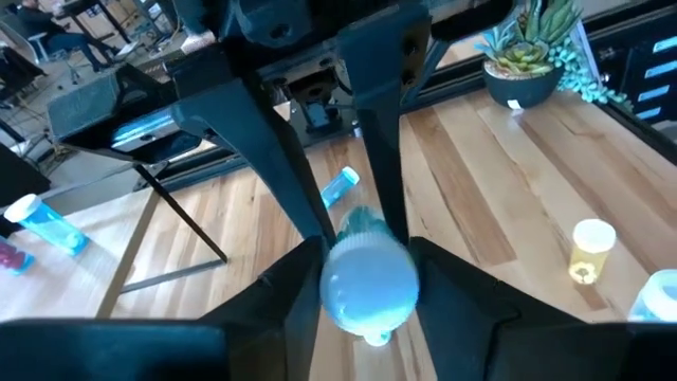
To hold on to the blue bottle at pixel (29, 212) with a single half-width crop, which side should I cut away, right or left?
right
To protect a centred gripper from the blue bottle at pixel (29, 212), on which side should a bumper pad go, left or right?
left
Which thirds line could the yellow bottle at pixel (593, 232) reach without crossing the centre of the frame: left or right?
right
